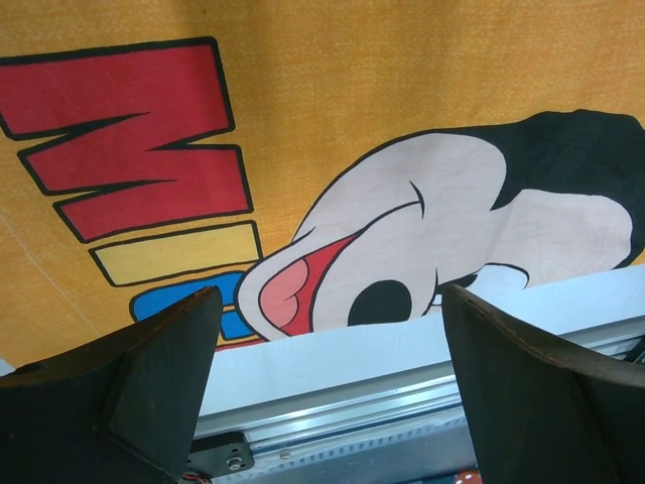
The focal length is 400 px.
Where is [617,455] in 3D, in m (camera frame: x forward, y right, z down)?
(0.060, 0.045, 0.033)

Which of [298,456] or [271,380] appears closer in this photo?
[271,380]

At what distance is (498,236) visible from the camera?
229 mm

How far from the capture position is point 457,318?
130 millimetres

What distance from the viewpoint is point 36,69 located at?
0.395 ft

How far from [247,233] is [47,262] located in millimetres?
87

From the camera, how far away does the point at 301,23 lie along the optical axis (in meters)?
0.129

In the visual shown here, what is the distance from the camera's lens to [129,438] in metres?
0.083

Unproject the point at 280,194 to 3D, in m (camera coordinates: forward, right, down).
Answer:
(0.176, -0.021, -0.022)

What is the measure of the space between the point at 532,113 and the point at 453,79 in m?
0.046

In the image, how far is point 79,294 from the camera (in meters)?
0.189

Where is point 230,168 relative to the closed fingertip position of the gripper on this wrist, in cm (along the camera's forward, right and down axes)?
(1.3, -4.1, -4.9)

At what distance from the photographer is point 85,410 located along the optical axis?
6.8cm

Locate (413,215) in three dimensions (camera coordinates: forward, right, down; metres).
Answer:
(0.202, 0.044, -0.014)

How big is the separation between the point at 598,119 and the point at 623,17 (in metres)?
0.046

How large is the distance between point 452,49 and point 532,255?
159 millimetres

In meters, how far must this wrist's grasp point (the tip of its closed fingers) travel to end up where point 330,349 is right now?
0.143

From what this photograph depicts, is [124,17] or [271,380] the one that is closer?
[124,17]

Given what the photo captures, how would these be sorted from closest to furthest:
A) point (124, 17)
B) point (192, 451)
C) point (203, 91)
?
point (124, 17) → point (203, 91) → point (192, 451)

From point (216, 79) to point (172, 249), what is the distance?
84 millimetres

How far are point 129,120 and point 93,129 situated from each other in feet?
0.042

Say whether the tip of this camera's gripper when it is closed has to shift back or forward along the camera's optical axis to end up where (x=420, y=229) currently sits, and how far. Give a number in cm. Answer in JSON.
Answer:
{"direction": "forward", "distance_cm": 6.1}

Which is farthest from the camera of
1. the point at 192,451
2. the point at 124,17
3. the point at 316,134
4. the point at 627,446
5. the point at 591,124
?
the point at 192,451

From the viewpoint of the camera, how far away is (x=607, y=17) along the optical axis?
14.8cm

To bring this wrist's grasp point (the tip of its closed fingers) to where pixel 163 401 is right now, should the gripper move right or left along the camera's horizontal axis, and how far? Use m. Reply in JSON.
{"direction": "left", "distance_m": 0.042}

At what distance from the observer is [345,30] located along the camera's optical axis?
13.3 cm
